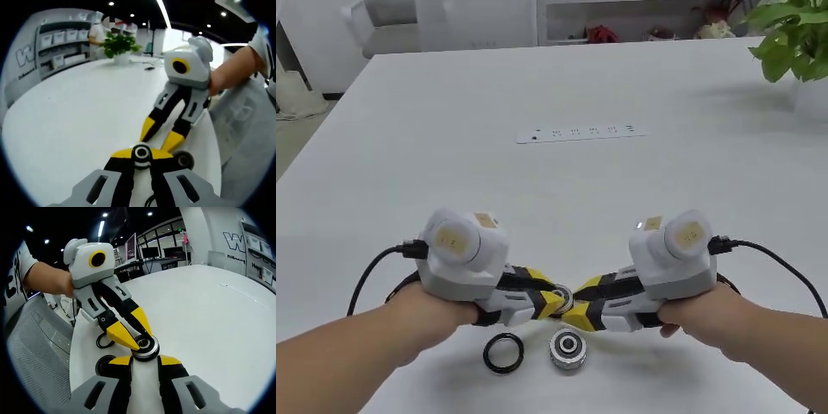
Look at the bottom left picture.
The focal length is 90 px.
Q1. Please determine how far apart the point at column 193, row 299 and the metal wheel located at column 145, row 346 are.
A1. About 18.9 cm apart.

Q2. camera to the point at column 87, row 349 distance pls
A2. Approximately 15.5 cm.

Q3. Of the metal wheel located at column 145, row 346 and the point at column 112, row 273, which sits deeper in the scene?
A3. The point at column 112, row 273 is the more distant one.

Q4. What's the camera's distance to the point at column 131, row 323?
A4. Its depth is about 14.1 cm.

Q5. For the log: distance between the point at column 121, row 267 and the point at column 112, row 273?
A5. It's about 54.7 cm.

Q6. camera to the point at column 121, row 267 distance pls
A6. Estimated at 61.2 cm.

